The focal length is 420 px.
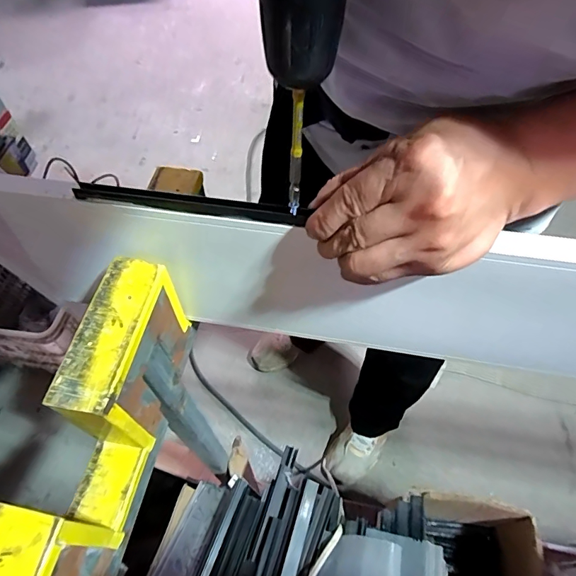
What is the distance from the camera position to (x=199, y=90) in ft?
6.559

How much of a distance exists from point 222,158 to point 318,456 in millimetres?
1261

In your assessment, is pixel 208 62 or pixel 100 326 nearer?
pixel 100 326

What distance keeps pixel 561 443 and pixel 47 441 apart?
54.91 inches

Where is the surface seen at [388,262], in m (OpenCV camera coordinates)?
(0.058, -0.014, 0.245)

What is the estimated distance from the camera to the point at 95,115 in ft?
6.531

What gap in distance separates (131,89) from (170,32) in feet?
1.508

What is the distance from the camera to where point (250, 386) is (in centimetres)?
123.2

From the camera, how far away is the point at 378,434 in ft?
3.404

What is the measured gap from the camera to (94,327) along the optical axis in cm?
29.5

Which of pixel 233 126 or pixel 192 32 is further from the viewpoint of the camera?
pixel 192 32

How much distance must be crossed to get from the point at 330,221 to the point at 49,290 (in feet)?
2.740

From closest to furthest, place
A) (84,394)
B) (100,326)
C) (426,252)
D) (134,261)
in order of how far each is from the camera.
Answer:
(426,252) < (84,394) < (100,326) < (134,261)

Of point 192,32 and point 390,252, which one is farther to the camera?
point 192,32

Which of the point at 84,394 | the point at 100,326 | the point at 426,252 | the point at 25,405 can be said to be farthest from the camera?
the point at 25,405

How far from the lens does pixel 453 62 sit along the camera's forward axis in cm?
26.5

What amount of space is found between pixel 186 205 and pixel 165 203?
15 millimetres

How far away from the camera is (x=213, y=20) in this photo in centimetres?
224.3

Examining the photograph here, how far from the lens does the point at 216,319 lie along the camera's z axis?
39.1cm

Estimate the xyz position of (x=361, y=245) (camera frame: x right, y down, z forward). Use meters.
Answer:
(0.042, -0.024, 0.249)

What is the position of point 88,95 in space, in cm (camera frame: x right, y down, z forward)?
(-97.0, -93.0, 206.9)

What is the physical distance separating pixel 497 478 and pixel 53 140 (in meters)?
2.111

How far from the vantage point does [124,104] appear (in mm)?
2033
